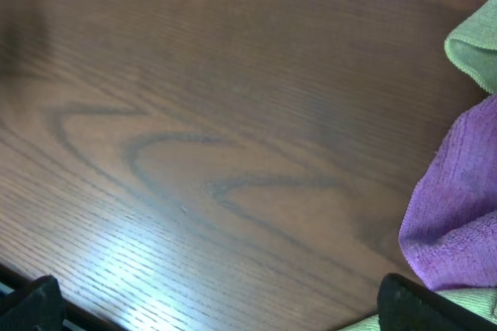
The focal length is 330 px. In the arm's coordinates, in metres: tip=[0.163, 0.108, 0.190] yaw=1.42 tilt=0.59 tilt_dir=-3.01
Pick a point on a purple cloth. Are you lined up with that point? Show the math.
Purple cloth: at (481, 202)
Where the gripper would land: (257, 250)
Offset right in the picture ≈ 0.177 m
Offset up in the picture ≈ 0.041 m
Picture right, in the arm's axes = (cos(yaw), sin(yaw)) = (cos(1.42), sin(1.42)) = (0.150, 0.989)
Picture up, in the arm's axes = (-sin(yaw), cos(yaw)) = (-0.989, 0.150)
Move = offset right × picture right + offset up × picture up = 0.177 × (0.150, 0.989) + 0.041 × (-0.989, 0.150) = (-0.014, 0.181) m
Goal = tip + move = (0.163, 0.108) + (-0.014, 0.181) = (0.149, 0.289) m
Length of the move = √((-0.014)² + 0.181²) = 0.182 m
Lined up (within 0.02 m)? 0.182 ≥ 0.02, so no
